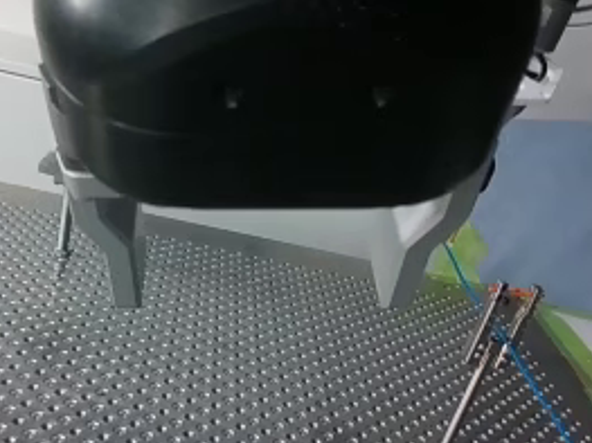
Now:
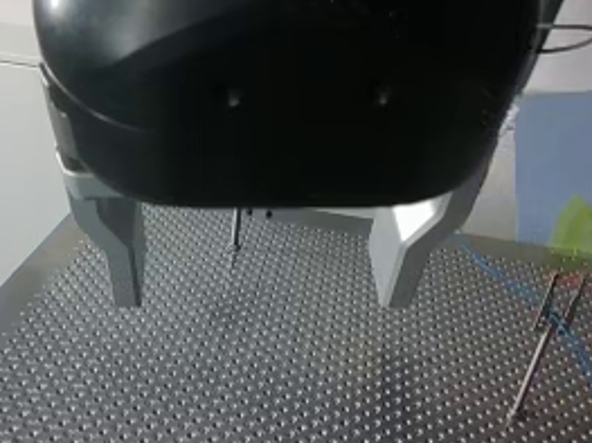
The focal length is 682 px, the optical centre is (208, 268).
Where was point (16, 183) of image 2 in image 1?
out of view
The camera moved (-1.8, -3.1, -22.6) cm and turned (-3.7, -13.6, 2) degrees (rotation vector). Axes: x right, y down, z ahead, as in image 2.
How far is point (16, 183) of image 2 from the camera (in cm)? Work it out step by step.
Same point in image 1: out of view, so can't triangulate
Depth by eye ≈ 172.9 cm
